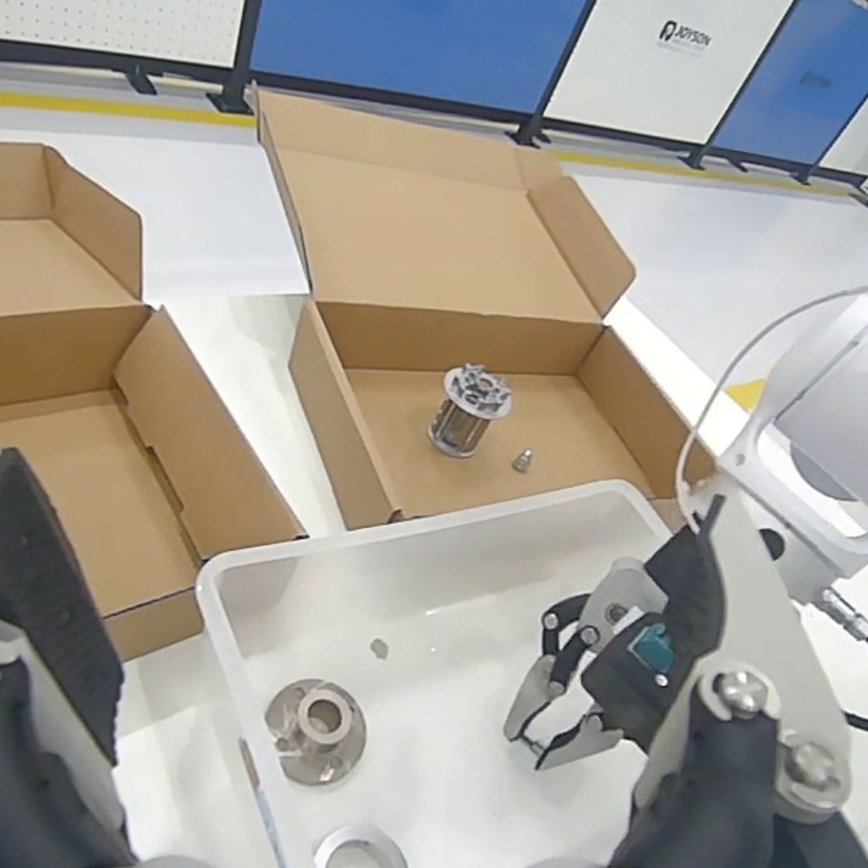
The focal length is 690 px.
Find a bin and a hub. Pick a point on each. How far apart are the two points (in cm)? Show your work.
Bin: pixel (426, 530), depth ≈ 39.2 cm
Hub: pixel (316, 726), depth ≈ 38.0 cm
Offset across the image ≈ 12.5 cm
Depth offset = 39.2 - 38.0 = 1.2 cm
Straight-line distance = √(offset across the image² + depth offset²) = √(12.5² + 1.2²) = 12.6 cm
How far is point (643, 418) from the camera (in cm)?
61.9
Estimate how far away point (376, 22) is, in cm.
212.4
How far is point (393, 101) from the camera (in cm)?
233.8
